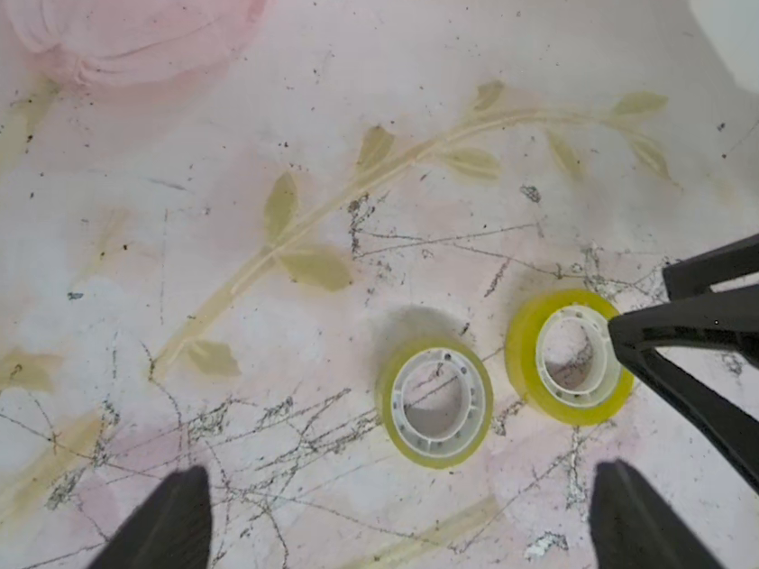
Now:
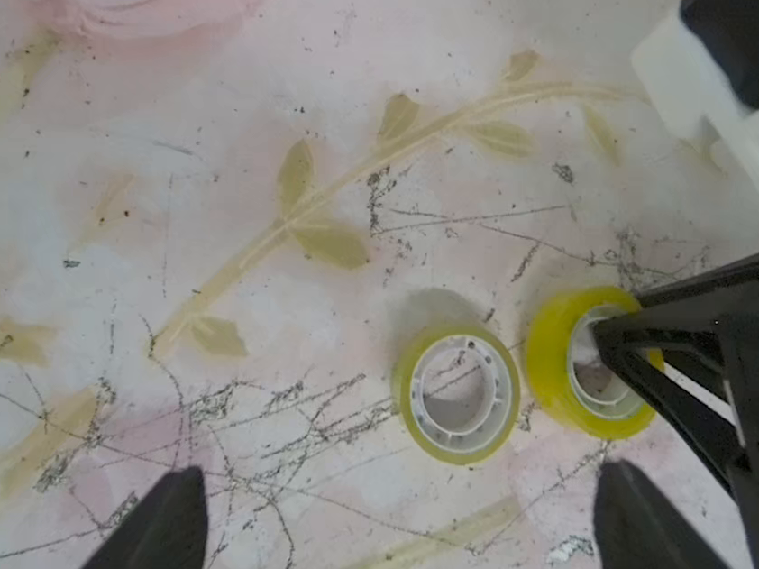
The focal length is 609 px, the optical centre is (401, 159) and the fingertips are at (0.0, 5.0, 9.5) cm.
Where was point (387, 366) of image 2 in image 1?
[371, 379]
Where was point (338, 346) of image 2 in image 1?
[324, 363]
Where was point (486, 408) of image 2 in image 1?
[463, 416]
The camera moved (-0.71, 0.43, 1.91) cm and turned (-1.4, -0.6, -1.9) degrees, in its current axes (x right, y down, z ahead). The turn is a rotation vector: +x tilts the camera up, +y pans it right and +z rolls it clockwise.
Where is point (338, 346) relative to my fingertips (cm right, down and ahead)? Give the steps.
Match in image 1: (324, 363)
Lens distortion: small
Corrected for the turn = (324, 363) rotated by (1.4, 0.6, 1.9) degrees = (325, 344)
Disparity in x = 325 - 338 = -13 px
Pixels from centre = 325 - 401 = -76 px
Depth = (focal length * move right - pixels from centre * move ahead) / disparity = (609 * (-0.71) - (-76) * 1.91) / (-13) = (-432.39 - (-145.16)) / (-13) = -287.23 / (-13) = 22.1 cm
Right of the camera ≈ -2.3 cm
Down from the camera ≈ 6.3 cm
From the fingertips = (right, down, depth) - fingertips = (-2.3, 6.3, 22.1) - (0.0, 5.0, 9.5) = (-2.3, 1.3, 12.6) cm
If I closed now, would that point be between the fingertips? no
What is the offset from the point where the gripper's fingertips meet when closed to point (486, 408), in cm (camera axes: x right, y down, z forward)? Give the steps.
Match in image 1: (463, 416)
Lens distortion: small
Corrected for the turn = (463, 416) rotated by (1.4, 0.6, 1.9) degrees = (461, 401)
Disparity in x = 461 - 486 = -25 px
Pixels from centre = 461 - 401 = 60 px
Depth = (focal length * move right - pixels from centre * move ahead) / disparity = (609 * (-0.71) - 60 * 1.91) / (-25) = (-432.39 - 114.6) / (-25) = -546.99 / (-25) = 21.9 cm
Right of the camera ≈ 3.0 cm
Down from the camera ≈ 8.4 cm
From the fingertips = (right, down, depth) - fingertips = (3.0, 8.4, 21.9) - (0.0, 5.0, 9.5) = (3.0, 3.4, 12.4) cm
If I closed now, would that point be between the fingertips? no
